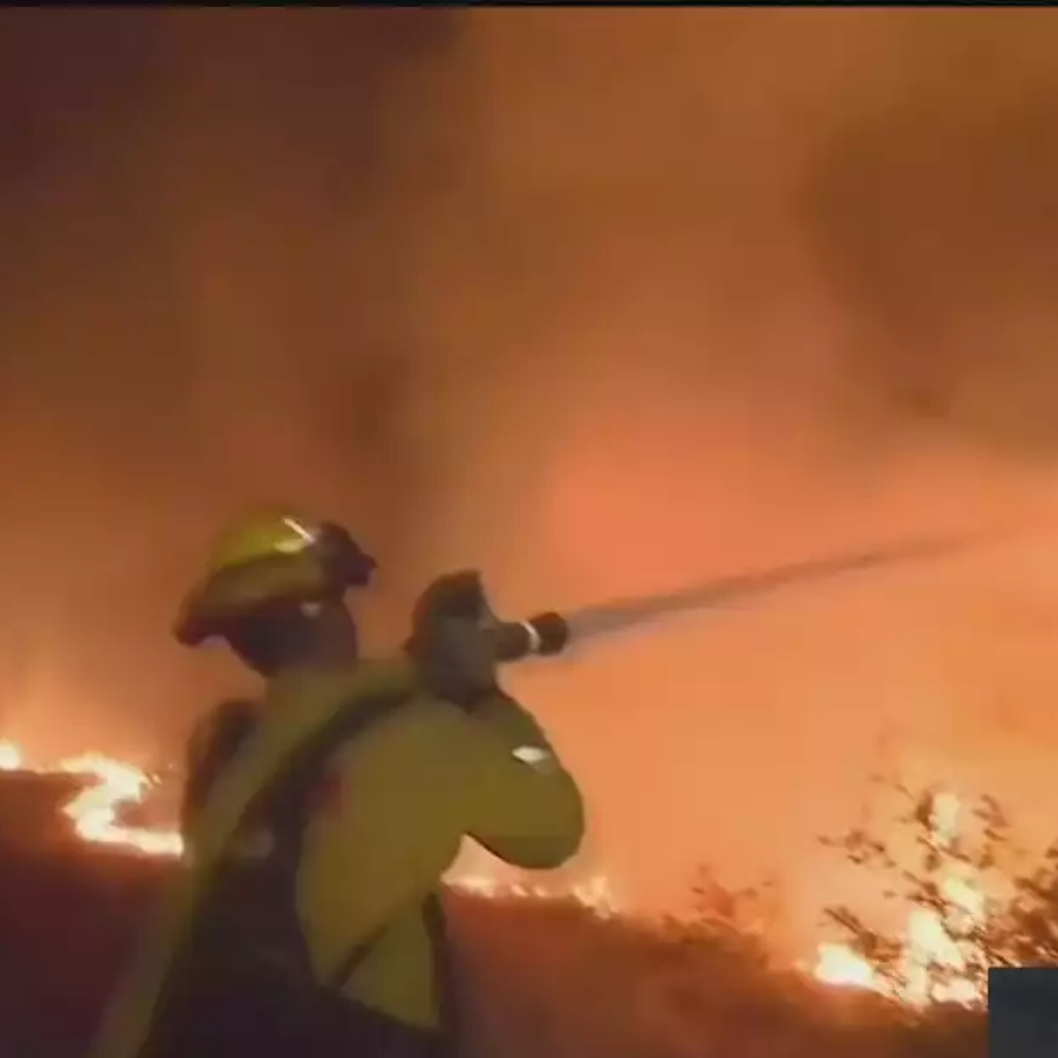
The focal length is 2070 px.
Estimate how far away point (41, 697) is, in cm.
353.7
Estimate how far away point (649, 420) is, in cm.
350.7
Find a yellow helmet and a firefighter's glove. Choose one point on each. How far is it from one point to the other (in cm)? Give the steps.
Yellow helmet: pixel (270, 570), depth: about 350.9 cm
Firefighter's glove: pixel (454, 640), depth: about 351.9 cm
Gap in the image plane: about 33.3 cm
Depth gap = 351.9 - 350.9 = 1.0 cm
Total distance = sqrt(gap in the image plane^2 + depth gap^2) = sqrt(33.3^2 + 1.0^2) = 33.3 cm
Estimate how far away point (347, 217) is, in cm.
347.6
